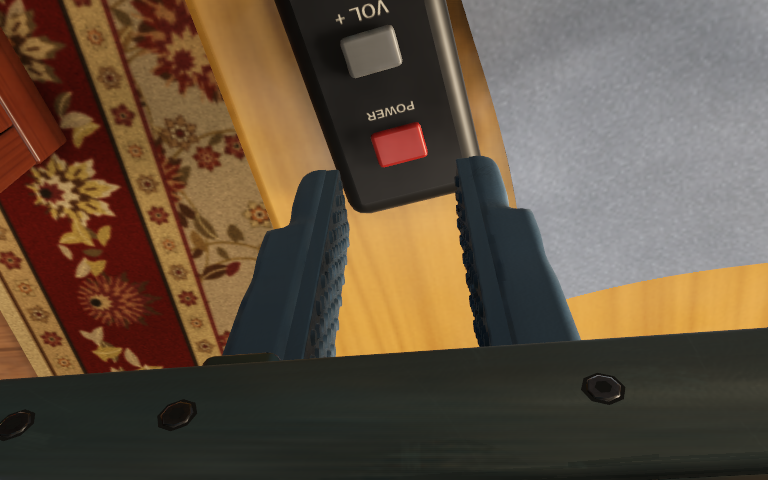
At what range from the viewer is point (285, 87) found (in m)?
0.203

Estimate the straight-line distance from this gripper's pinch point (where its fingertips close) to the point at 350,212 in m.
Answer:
0.067

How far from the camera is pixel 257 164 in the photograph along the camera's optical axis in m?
0.219

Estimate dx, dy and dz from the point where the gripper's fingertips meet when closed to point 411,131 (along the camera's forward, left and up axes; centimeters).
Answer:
(2.2, -0.4, 2.1)

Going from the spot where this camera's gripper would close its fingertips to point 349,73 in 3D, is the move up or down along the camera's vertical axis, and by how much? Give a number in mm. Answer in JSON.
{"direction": "up", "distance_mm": 37}

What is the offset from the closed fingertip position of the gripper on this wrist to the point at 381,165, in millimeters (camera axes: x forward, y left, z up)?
(29, 5, 12)

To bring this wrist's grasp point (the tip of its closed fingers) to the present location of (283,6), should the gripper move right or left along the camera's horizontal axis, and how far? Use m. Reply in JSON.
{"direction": "left", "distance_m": 0.033}

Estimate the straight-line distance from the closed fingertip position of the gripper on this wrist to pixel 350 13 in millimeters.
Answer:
54

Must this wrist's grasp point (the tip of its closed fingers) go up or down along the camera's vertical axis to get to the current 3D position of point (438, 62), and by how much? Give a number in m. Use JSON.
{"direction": "up", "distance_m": 0.040}

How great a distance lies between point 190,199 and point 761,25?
0.874 m

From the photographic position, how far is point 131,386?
0.257 feet

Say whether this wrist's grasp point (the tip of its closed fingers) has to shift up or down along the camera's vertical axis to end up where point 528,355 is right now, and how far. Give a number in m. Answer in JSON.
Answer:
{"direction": "down", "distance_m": 0.026}

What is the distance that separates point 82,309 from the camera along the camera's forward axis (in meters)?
1.078

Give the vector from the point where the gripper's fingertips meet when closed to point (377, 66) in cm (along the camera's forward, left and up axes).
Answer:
(1.2, 0.6, 3.8)

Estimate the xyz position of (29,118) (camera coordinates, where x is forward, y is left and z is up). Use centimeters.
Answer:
(83.5, 48.9, 16.8)

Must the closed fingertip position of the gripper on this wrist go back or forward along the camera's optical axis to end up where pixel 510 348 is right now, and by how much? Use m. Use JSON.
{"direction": "back", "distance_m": 0.087}

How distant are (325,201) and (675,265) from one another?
15.9cm

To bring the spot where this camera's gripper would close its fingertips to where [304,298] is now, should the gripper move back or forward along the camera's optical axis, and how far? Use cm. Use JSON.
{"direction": "back", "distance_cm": 5.1}

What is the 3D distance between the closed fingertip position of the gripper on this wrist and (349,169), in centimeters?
3.9

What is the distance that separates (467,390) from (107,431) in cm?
4.3
